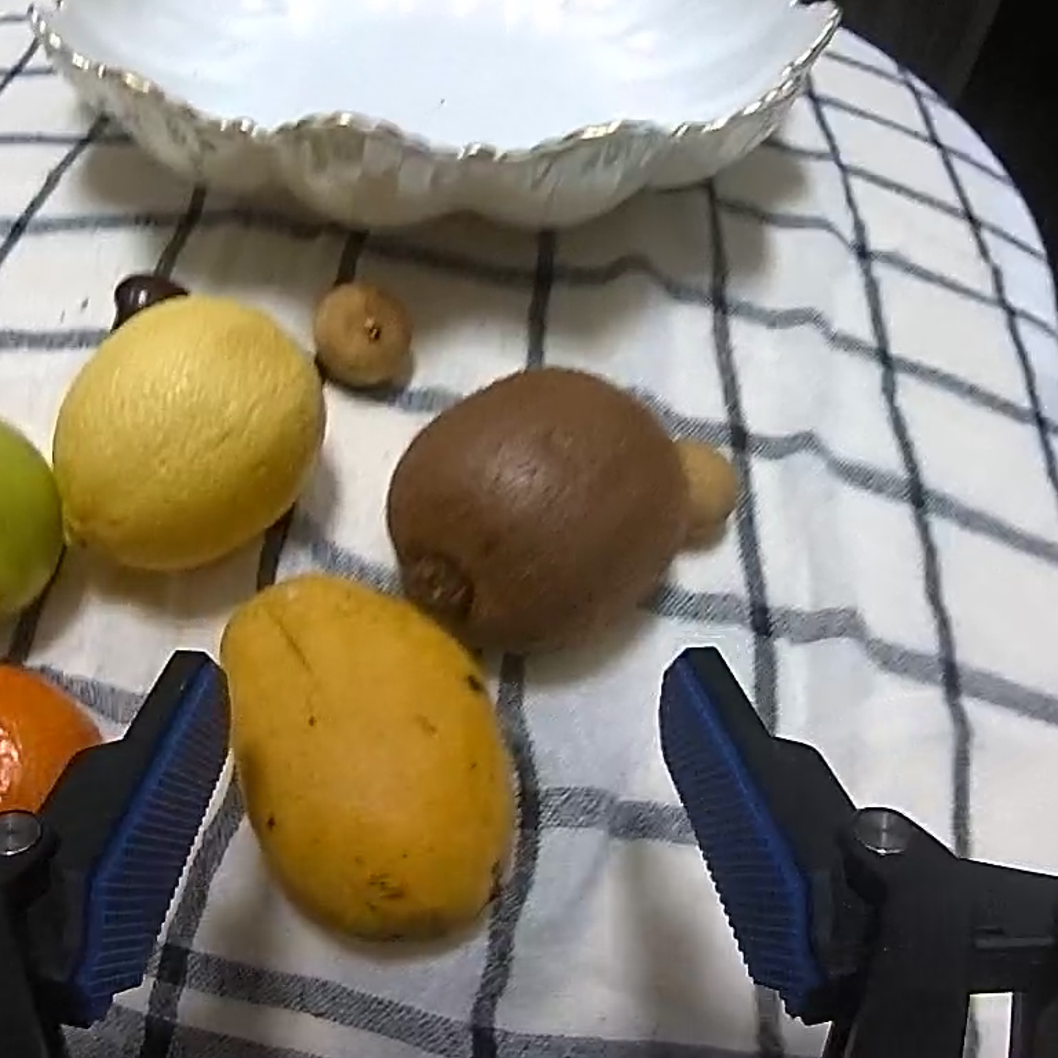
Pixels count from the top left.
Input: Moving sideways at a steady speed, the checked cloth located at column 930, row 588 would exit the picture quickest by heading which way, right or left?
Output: right
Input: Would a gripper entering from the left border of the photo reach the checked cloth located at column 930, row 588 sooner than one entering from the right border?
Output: no
